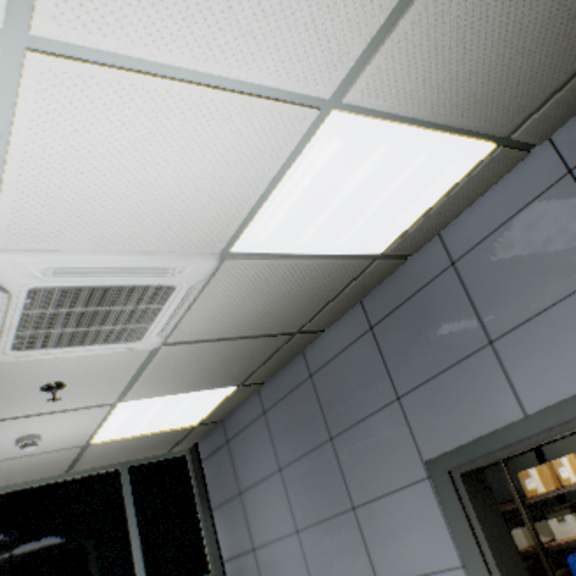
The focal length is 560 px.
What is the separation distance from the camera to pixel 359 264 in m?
3.25

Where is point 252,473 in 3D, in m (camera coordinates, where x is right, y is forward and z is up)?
(-0.31, 5.12, -1.65)

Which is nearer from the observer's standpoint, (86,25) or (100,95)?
(86,25)

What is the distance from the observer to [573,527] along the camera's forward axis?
5.83 meters

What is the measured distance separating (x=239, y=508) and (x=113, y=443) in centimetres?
130

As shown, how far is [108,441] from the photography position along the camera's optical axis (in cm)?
505

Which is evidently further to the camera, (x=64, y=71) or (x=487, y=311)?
(x=487, y=311)

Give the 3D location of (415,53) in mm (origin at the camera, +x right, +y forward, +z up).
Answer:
(435, 1854, 798)

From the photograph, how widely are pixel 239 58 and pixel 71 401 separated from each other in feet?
9.59

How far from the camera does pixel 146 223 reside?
230 cm

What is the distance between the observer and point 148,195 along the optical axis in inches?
84.5

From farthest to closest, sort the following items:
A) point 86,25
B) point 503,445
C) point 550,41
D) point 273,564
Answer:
1. point 273,564
2. point 503,445
3. point 550,41
4. point 86,25

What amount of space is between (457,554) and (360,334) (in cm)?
142

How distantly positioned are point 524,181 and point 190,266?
5.51ft

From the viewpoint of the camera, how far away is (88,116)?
67.9 inches

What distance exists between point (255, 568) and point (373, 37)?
4.71m

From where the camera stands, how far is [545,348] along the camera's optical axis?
2650mm

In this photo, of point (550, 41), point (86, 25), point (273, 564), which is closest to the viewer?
point (86, 25)

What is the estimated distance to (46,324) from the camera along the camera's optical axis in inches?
106

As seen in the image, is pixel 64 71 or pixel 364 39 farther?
pixel 364 39

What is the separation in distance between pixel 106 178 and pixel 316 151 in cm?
79

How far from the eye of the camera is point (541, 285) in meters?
2.65

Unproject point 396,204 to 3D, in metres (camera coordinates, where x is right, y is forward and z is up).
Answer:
(0.54, 2.75, 0.42)
